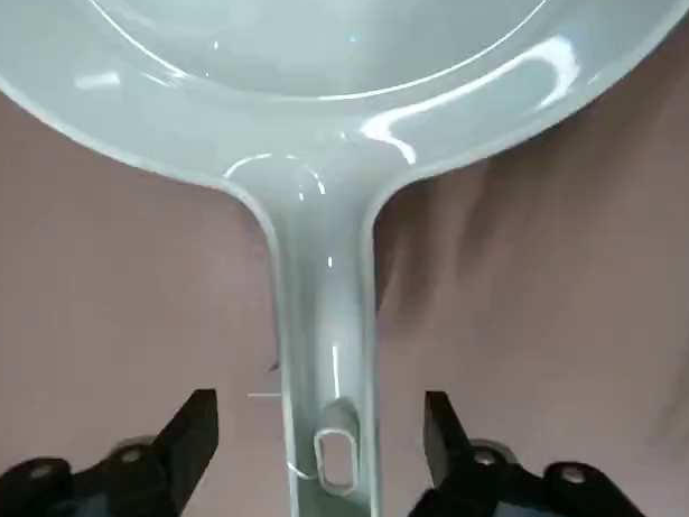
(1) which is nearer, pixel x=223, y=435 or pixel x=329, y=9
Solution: pixel x=329, y=9
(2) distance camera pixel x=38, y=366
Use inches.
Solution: 9.4 inches
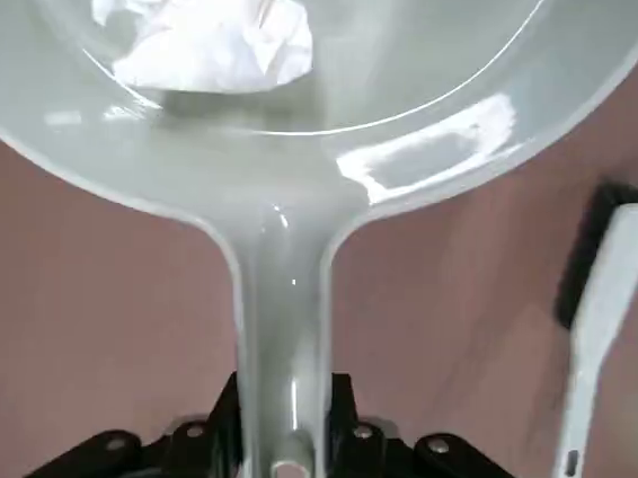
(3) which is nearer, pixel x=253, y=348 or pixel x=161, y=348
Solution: pixel x=253, y=348
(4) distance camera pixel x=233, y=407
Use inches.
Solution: 4.9 inches
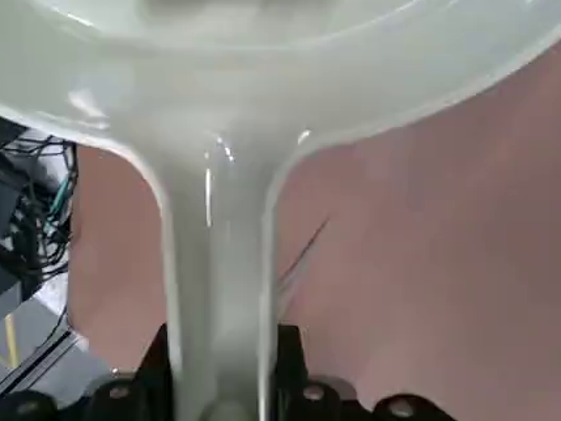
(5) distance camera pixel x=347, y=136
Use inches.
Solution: 4.8 inches
